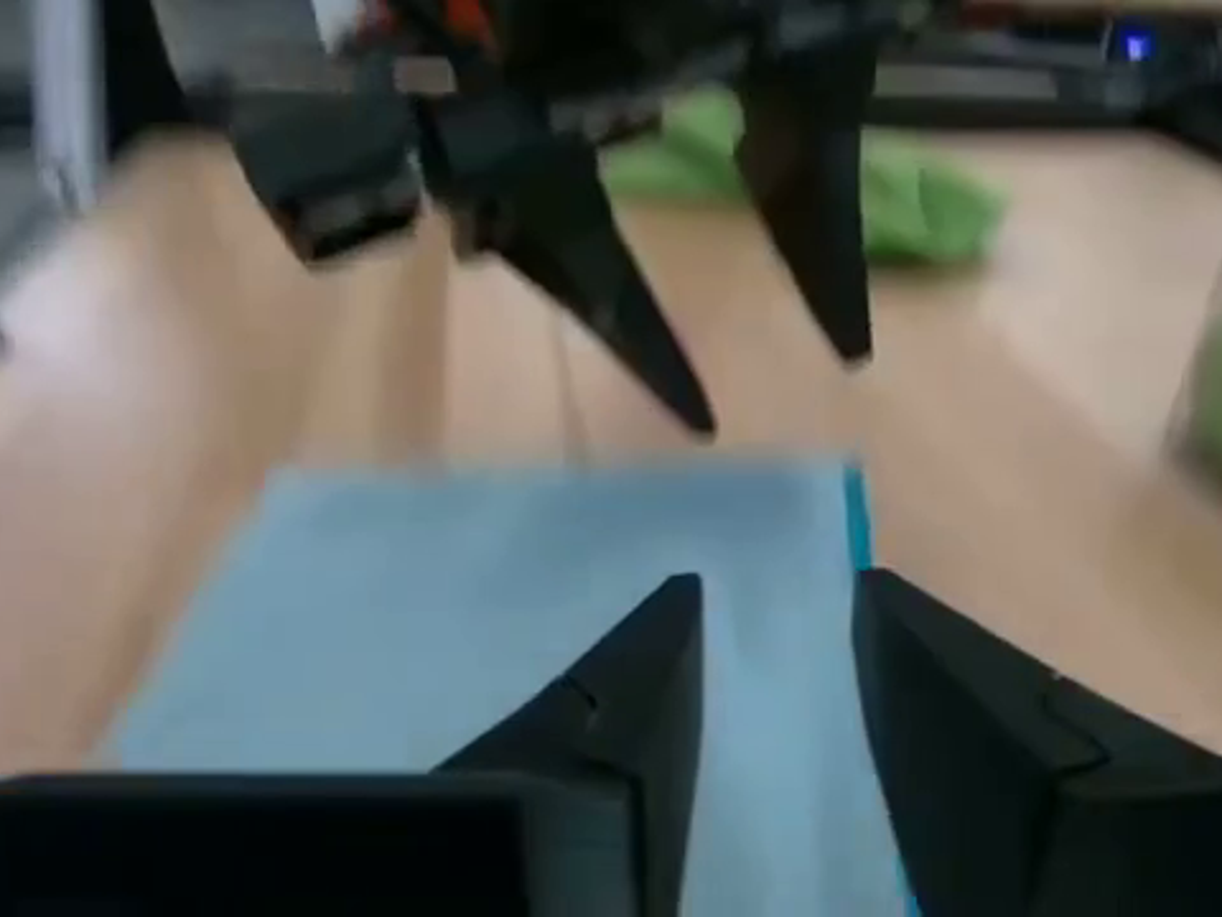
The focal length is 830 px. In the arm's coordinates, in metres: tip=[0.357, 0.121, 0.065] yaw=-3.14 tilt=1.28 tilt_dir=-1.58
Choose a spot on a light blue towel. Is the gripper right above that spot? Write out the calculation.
Light blue towel: pixel (413, 589)
Where the gripper would land: (737, 907)
Gap right in the picture ≈ -0.085 m
Gap up in the picture ≈ 0.080 m
Picture right, in the arm's axes = (cos(yaw), sin(yaw)) = (cos(-3.14), sin(-3.14)) = (-1.000, -0.002)
Picture up, in the arm's axes = (-sin(yaw), cos(yaw)) = (0.002, -1.000)
Move = gap right × picture right + gap up × picture up = -0.085 × (-1.000, -0.002) + 0.080 × (0.002, -1.000) = (0.085, -0.080) m
Target = tip + move = (0.357, 0.121) + (0.085, -0.080) = (0.442, 0.041) m
Length of the move = √(0.085² + (-0.080)²) = 0.117 m
Lined up (within 0.02 m)? 0.117 ≥ 0.02, so no
